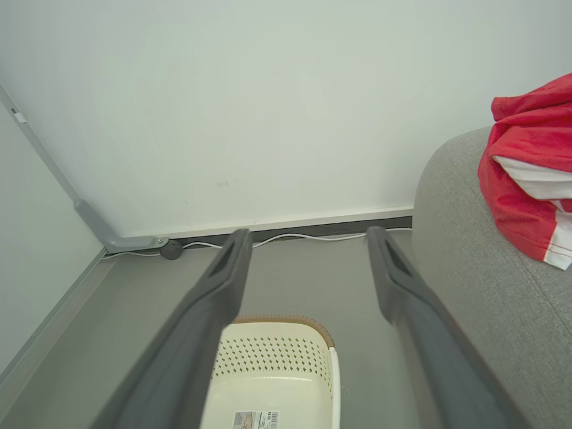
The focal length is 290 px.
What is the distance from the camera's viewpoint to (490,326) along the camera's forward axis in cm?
25.3

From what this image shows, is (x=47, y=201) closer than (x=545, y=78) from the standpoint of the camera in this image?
No

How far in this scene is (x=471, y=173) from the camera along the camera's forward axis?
13.83 inches

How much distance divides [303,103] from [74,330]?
0.747 meters

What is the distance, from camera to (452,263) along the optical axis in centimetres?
33.6

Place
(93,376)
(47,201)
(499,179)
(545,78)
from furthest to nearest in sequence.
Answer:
(47,201) → (93,376) → (545,78) → (499,179)

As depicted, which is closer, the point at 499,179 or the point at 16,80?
the point at 499,179

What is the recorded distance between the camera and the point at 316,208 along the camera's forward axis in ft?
2.421

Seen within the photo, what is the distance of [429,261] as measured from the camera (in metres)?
0.423

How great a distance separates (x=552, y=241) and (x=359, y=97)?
435 mm

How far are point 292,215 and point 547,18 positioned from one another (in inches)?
24.21

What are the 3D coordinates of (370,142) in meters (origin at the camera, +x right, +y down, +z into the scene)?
(0.181, -0.155, 0.618)

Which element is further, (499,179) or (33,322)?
(33,322)

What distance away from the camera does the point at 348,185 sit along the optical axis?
0.688 metres

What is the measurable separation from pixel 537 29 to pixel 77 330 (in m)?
1.119

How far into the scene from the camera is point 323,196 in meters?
0.716

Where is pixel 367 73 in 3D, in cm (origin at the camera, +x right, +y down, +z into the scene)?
(15.3, -26.4, 54.0)

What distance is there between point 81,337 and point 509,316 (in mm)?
828

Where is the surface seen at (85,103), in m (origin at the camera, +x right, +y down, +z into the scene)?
(-0.433, -0.241, 0.642)

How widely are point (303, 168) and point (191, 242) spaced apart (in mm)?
401

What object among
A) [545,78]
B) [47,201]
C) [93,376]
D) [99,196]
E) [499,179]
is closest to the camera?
[499,179]

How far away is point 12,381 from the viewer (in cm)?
58.3

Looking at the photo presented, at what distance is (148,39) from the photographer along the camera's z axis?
0.552 metres
